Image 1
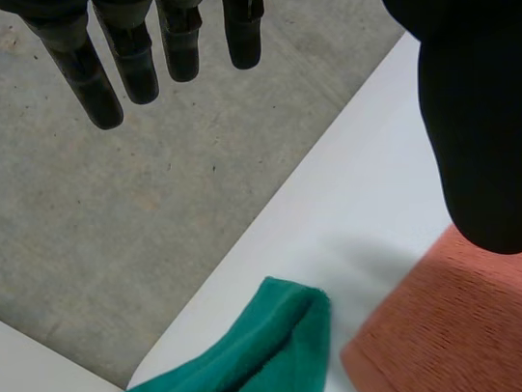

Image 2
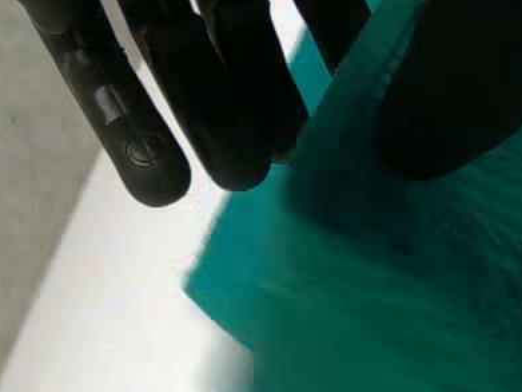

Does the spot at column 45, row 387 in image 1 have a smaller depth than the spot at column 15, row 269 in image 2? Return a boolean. True
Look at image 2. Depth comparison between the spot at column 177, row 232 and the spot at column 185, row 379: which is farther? The spot at column 177, row 232
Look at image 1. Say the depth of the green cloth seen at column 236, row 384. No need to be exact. Approximately 0.25 m
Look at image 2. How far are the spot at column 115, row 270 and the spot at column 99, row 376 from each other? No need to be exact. Approximately 0.09 m
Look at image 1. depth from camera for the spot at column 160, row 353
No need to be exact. Approximately 0.53 m
